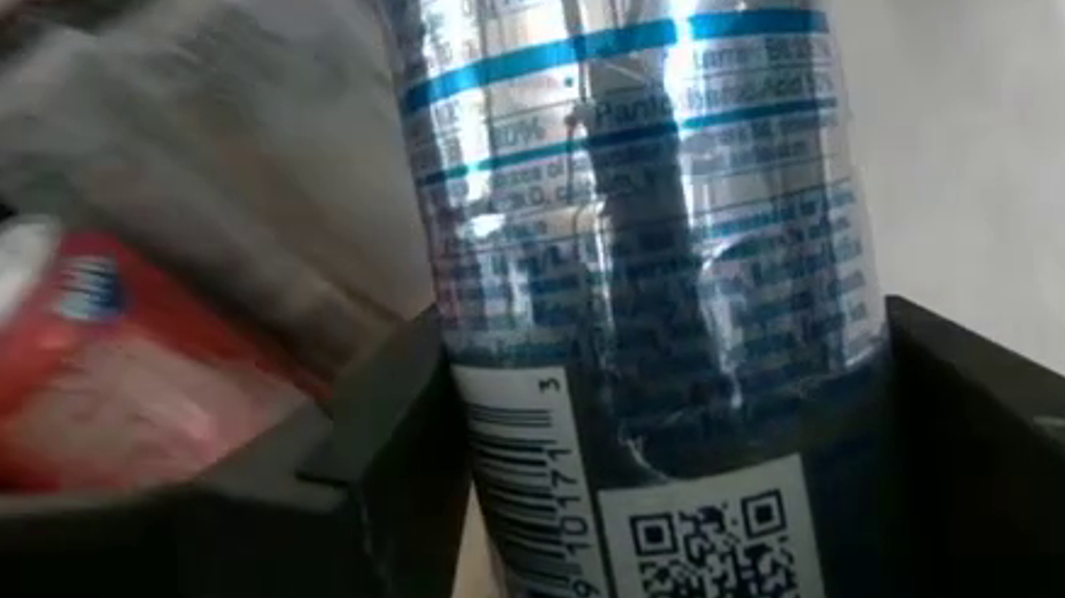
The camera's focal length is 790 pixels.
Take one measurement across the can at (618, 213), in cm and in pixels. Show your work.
Actual size ≈ 4.7 cm
Opposite edges: (432, 247), (855, 170)
Size in the image = √((855 - 432)² + (247 - 170)²) = 430 px
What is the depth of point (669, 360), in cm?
7.4
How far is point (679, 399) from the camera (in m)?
0.074
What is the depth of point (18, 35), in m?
0.206
